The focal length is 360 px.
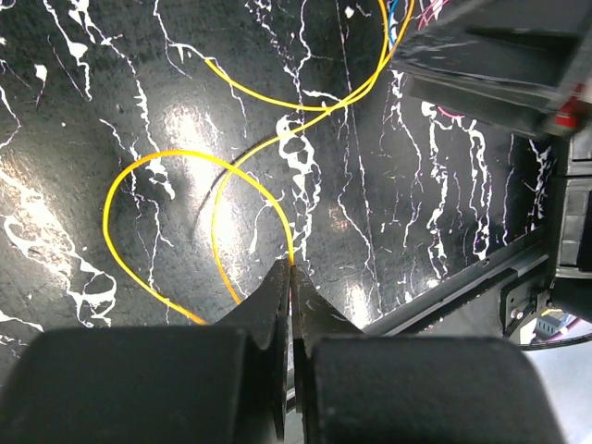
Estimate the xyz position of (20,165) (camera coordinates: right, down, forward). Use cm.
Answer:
(-14.5, -3.2, 18.7)

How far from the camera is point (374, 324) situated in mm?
84

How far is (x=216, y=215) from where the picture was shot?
0.242 m

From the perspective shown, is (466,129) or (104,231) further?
(466,129)

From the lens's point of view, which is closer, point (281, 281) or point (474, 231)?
point (281, 281)

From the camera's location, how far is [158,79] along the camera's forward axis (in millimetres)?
204

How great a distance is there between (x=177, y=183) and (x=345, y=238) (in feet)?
0.458

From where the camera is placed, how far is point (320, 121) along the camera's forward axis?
0.842ft

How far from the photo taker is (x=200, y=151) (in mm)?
225

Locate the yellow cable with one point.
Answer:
(146, 158)

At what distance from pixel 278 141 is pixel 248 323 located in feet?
0.597

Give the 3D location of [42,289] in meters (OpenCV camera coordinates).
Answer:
(-0.148, 0.037, 0.207)

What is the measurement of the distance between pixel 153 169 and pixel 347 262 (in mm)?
169

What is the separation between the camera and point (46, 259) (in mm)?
204

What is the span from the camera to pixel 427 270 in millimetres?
353

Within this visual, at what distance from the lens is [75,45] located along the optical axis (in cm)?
18.3

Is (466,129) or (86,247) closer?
(86,247)

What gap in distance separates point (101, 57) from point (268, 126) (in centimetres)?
10.2
